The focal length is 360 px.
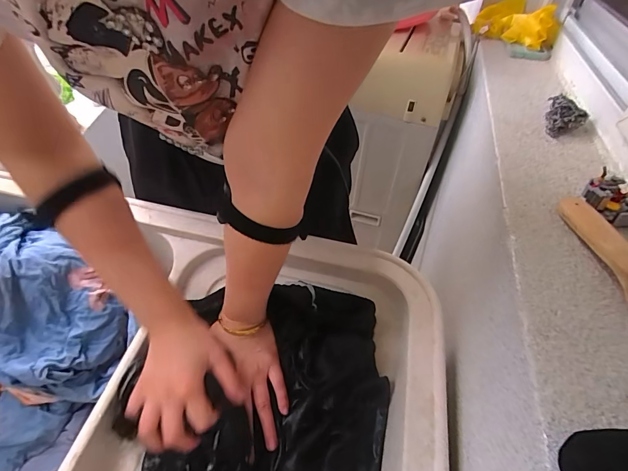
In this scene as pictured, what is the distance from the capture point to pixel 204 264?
51.7 cm

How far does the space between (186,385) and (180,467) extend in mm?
86

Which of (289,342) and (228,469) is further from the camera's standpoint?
(289,342)

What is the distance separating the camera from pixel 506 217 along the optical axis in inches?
15.13

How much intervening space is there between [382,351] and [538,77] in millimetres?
586

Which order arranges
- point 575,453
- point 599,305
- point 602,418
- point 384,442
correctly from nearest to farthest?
point 575,453 → point 602,418 → point 599,305 → point 384,442

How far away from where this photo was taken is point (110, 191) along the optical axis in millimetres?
381

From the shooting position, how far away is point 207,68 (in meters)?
0.246

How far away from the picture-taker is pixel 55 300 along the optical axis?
462 mm

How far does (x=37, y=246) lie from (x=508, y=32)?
93.6 cm

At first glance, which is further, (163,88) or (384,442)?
(384,442)

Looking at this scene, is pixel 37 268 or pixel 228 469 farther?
pixel 37 268

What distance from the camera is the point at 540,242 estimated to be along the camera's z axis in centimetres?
35.9

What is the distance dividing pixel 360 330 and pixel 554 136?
38.3 centimetres

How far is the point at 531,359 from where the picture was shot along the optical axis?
0.882 ft

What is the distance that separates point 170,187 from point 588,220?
51.2 cm

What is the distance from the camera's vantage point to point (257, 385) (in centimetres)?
42.2

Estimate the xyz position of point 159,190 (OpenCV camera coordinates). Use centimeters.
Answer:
(-22.5, -6.6, 52.8)

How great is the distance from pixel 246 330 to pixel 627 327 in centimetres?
37.0

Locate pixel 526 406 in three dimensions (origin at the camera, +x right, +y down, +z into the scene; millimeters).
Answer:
(156, 126, 257)

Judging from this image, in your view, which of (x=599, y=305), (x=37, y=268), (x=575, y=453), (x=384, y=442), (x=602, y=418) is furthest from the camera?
(x=37, y=268)

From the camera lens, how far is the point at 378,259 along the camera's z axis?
505mm

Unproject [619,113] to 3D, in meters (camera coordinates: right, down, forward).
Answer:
(0.387, -0.154, 0.446)
